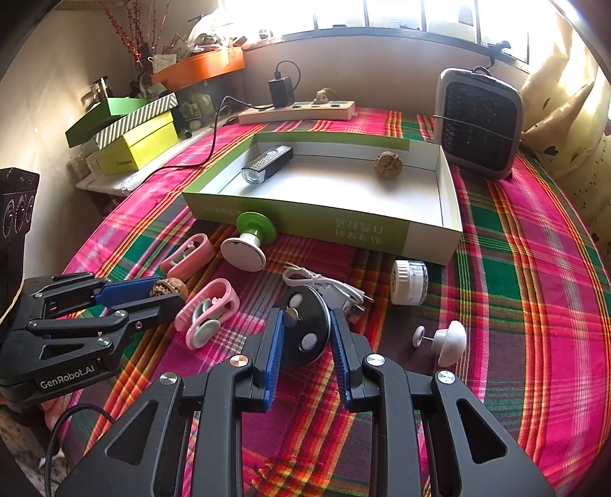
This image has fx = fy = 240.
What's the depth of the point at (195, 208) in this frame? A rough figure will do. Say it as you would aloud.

twenty-one centimetres

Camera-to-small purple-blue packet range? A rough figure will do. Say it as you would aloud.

not in the image

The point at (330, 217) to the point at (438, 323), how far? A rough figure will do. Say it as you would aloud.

ten centimetres

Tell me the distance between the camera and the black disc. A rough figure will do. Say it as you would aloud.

eleven centimetres

